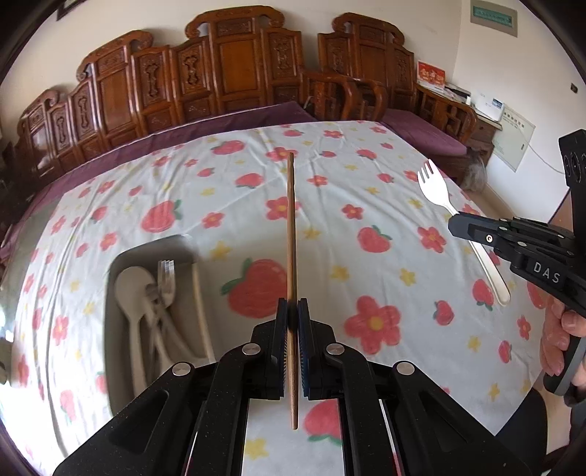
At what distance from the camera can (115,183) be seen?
0.42 meters

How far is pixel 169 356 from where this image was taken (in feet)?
0.66

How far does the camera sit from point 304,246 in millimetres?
300

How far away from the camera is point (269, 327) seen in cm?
9.8

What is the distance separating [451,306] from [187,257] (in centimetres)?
35.2

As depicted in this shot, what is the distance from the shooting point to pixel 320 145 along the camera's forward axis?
19.26 inches

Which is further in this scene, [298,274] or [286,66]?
[286,66]

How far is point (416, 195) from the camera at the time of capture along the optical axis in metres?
0.38

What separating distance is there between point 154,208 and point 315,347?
395 millimetres

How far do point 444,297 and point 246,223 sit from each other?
0.984 feet

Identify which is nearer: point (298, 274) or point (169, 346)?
point (169, 346)

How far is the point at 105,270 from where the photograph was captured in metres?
0.27

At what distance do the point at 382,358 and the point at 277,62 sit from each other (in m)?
1.31

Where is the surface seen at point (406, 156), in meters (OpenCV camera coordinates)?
(0.288, -0.234, 0.483)

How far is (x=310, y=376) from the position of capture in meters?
0.07

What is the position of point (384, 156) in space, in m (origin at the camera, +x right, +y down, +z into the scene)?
(0.218, -0.220, 0.471)

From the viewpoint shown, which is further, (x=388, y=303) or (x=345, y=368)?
(x=388, y=303)

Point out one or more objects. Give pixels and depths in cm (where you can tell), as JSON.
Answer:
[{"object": "metal fork", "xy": [167, 282], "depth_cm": 24.1}, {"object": "single wooden chopstick", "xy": [292, 227]}, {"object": "white cloth", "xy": [329, 256], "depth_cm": 28.9}, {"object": "bench", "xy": [421, 131], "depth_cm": 86.2}]
